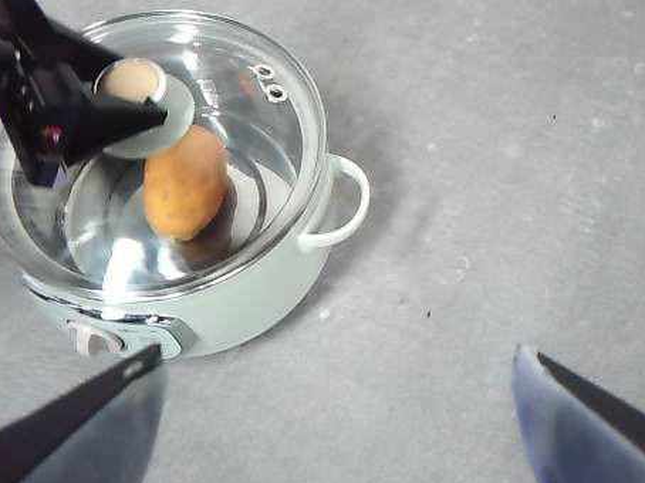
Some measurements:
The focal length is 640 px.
From the camera, how far is the spot at pixel (22, 294), in meters? Digits only.
Answer:
0.554
which is nearer, the spot at pixel (509, 281) or the spot at pixel (355, 176)
Answer:
spot at pixel (355, 176)
Check which of the spot at pixel (330, 272) and the pot at (232, 297) is farther from the camera.
Answer:
spot at pixel (330, 272)
depth from camera for the potato at (185, 182)
Report lengths in meters. Digits only.
Answer:
0.468
Depth-wise, how much farther is the spot at pixel (76, 354) than the spot at pixel (331, 169), in meters? Digits only.
Answer:
0.077
